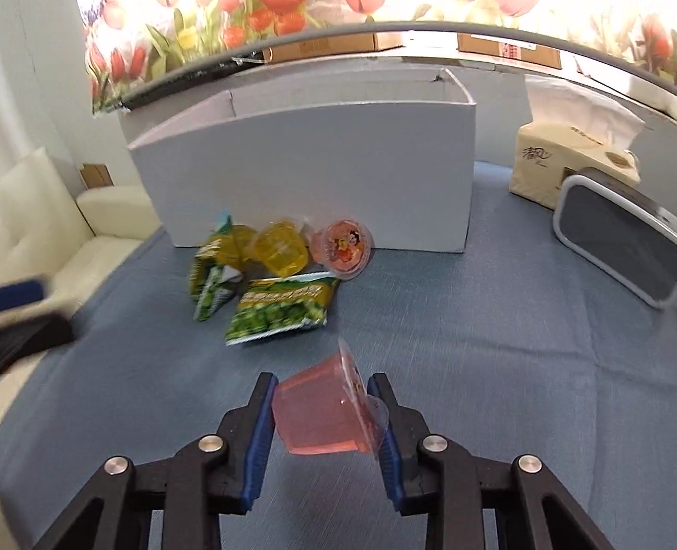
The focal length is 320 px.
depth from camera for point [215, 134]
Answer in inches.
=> 8.4
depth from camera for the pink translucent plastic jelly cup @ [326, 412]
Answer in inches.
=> 3.6
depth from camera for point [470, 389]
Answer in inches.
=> 6.4
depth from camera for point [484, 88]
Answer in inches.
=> 15.0
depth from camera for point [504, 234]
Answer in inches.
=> 10.2
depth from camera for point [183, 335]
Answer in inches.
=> 8.6
